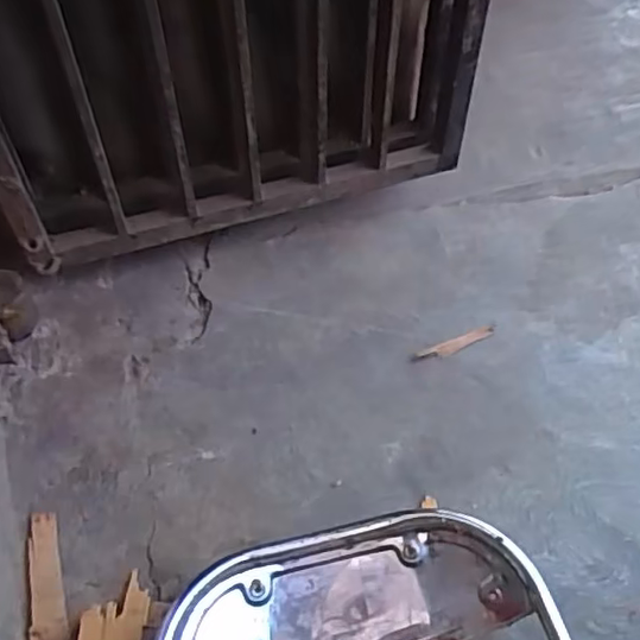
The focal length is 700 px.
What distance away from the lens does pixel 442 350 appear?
3.271ft

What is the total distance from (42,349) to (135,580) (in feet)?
1.169

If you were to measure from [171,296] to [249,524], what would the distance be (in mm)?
367

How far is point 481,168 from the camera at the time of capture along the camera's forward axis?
1262 mm

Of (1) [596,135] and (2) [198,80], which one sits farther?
(1) [596,135]

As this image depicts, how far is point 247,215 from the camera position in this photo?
1041 millimetres

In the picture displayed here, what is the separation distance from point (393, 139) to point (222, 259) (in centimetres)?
32.8

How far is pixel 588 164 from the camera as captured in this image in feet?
4.227

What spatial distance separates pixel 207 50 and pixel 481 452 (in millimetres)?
760

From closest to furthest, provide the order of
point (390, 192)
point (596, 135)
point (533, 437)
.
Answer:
1. point (533, 437)
2. point (390, 192)
3. point (596, 135)

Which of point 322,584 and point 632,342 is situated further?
point 632,342

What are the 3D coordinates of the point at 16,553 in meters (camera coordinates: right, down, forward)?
(-0.339, 0.261, 0.766)

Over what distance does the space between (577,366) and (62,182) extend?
0.782m

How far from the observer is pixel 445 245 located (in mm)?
1148

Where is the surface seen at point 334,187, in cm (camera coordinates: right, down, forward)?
(2.3, -20.0, 108.1)

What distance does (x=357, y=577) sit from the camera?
754mm

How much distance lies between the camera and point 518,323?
1041 mm

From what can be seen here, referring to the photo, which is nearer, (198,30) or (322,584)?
(322,584)

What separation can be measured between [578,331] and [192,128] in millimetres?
744

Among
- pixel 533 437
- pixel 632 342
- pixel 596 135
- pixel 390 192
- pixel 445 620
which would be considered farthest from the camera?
pixel 596 135

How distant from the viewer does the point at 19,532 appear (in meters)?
0.791

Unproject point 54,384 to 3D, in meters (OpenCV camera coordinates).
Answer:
(-0.347, 0.085, 0.915)

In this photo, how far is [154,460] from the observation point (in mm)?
865
